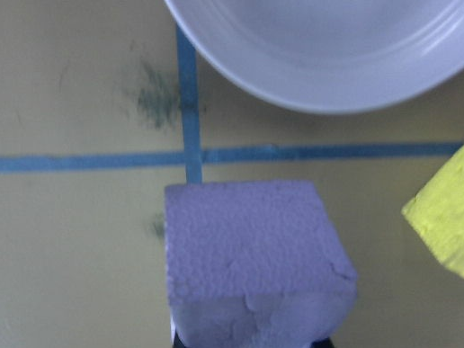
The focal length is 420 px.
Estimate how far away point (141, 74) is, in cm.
23.4
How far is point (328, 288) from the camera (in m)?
0.122
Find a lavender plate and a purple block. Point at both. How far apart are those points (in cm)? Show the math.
Lavender plate: pixel (331, 32), depth ~ 22.3 cm
Purple block: pixel (258, 267), depth ~ 12.7 cm
Gap in the image plane ~ 11.9 cm
Depth gap = 22.3 - 12.7 = 9.6 cm
Total distance = sqrt(gap in the image plane**2 + depth gap**2) = sqrt(11.9**2 + 9.6**2) = 15.3 cm
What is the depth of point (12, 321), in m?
0.319
